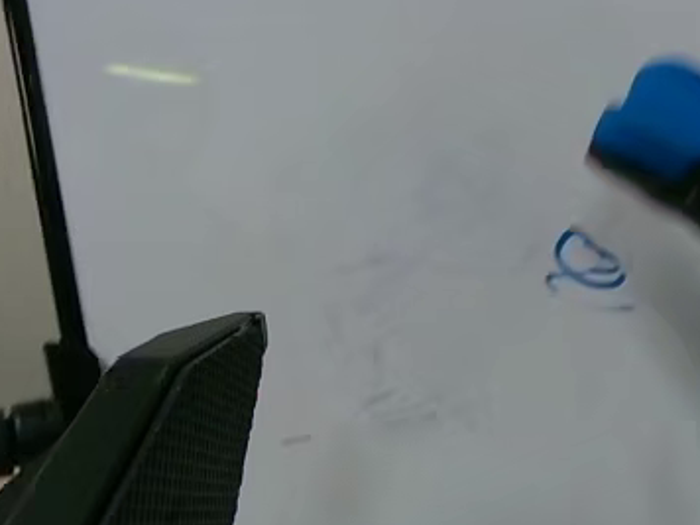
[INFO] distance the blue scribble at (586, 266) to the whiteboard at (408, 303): 6.4 cm.
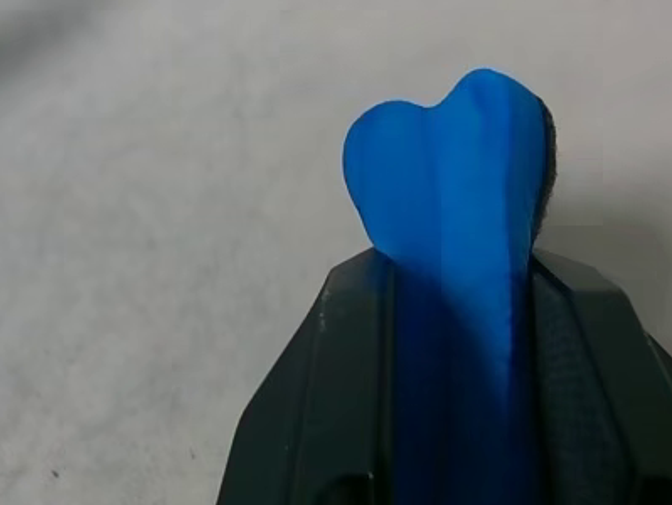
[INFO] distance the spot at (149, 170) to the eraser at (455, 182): 10.6 cm.
